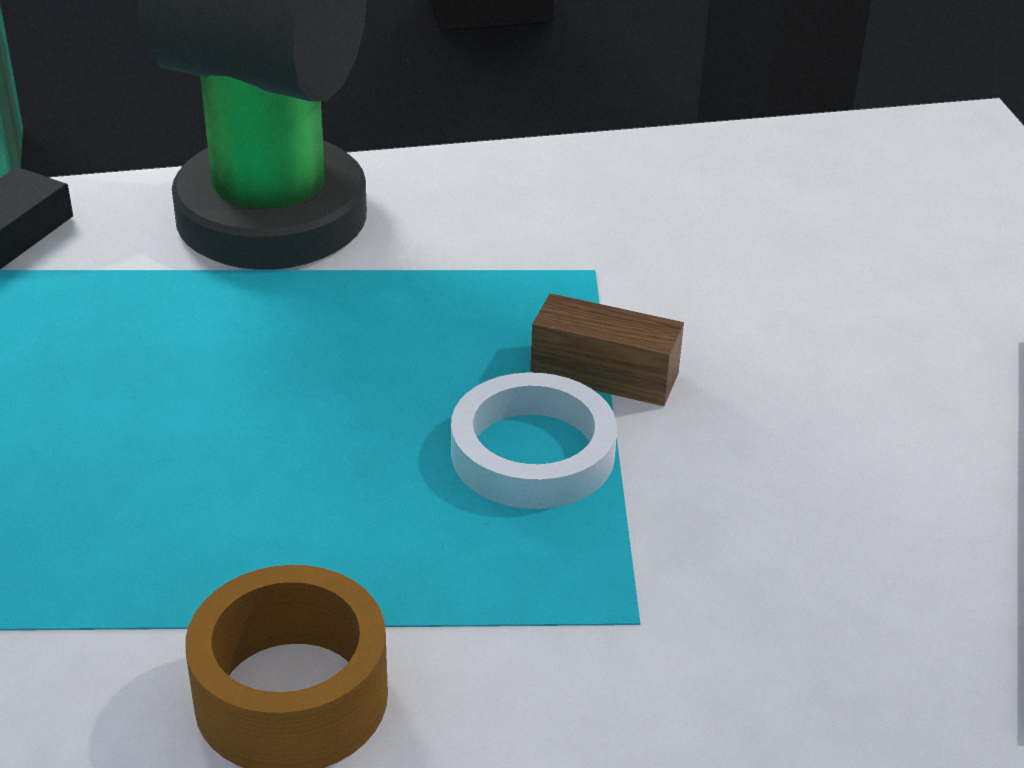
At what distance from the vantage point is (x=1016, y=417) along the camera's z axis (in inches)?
42.38

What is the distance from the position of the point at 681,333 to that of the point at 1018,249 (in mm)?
318

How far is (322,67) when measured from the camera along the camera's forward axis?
1.119 m

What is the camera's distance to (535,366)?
1.091 metres

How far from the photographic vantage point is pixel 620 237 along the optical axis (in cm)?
123.3

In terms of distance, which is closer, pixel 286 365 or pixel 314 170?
pixel 286 365

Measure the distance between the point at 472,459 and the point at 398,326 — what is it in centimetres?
17.6

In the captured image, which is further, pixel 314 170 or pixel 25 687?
pixel 314 170

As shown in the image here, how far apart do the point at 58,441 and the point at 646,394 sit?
37.6cm

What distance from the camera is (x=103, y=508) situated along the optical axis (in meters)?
0.987

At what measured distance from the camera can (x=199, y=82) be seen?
297.5 centimetres

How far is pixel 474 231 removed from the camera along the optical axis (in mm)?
1235

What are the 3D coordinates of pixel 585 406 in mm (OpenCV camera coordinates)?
(46, 14, 1037)

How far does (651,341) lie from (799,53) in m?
1.176

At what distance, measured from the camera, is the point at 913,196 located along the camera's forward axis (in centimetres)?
128.8

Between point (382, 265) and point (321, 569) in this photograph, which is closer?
point (321, 569)

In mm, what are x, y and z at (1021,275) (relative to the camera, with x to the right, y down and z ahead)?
(374, -80, 1205)

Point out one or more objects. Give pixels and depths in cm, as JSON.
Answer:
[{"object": "block", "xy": [607, 348], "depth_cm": 106.2}]
